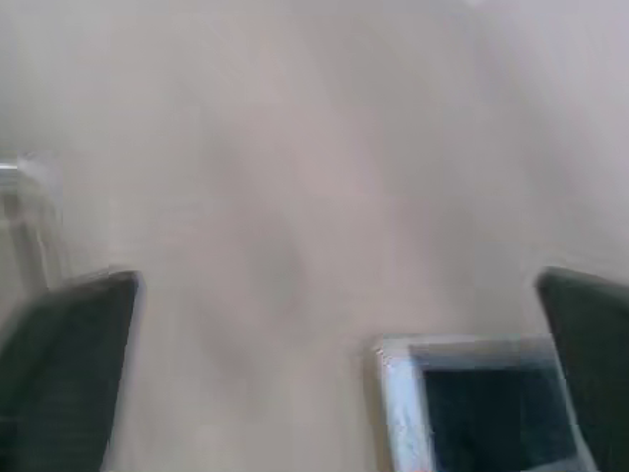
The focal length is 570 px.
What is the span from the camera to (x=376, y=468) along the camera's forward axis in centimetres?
17.8

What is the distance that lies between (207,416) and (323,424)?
0.129ft

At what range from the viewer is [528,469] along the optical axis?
0.698ft

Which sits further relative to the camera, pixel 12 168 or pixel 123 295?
pixel 12 168

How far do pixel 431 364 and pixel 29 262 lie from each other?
138mm

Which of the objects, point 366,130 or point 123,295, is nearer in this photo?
point 123,295

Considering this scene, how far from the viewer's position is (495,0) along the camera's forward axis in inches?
11.45

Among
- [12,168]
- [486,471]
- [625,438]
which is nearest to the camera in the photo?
[625,438]

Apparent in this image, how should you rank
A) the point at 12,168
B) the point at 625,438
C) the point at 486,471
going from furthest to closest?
1. the point at 486,471
2. the point at 12,168
3. the point at 625,438

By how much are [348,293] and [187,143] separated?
0.074 metres

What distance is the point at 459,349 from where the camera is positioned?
0.214m

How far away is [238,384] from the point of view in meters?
0.161

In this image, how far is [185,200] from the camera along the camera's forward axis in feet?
0.568

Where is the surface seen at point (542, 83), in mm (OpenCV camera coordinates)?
(115, -77, 292)

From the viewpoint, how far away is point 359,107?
9.09 inches

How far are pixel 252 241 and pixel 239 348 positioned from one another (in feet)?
0.118

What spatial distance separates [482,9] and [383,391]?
0.644 ft

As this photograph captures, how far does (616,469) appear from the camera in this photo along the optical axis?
7.6 cm

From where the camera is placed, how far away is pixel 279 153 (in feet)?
0.661

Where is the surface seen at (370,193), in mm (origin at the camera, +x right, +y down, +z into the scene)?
(21, -16, 219)

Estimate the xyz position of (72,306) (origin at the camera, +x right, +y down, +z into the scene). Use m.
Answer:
(-0.032, 0.009, 0.073)

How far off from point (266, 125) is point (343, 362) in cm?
8.7
